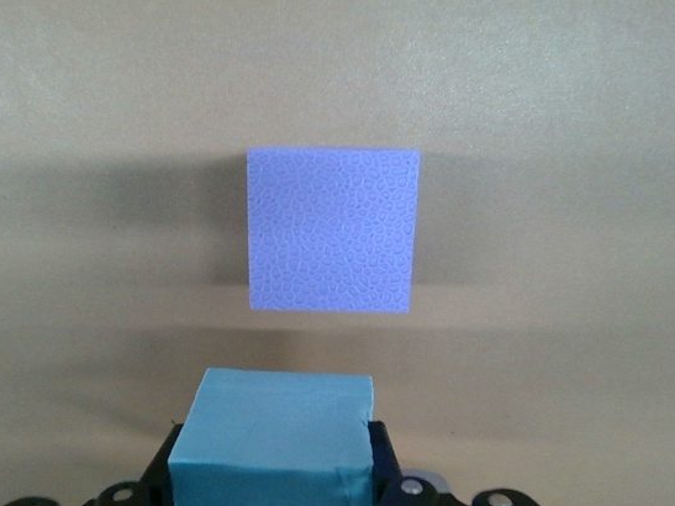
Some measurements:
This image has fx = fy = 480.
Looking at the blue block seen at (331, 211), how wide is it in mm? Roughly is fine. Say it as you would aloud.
fifty-eight millimetres
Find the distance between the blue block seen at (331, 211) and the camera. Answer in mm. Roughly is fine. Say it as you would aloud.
one hundred sixty-six millimetres
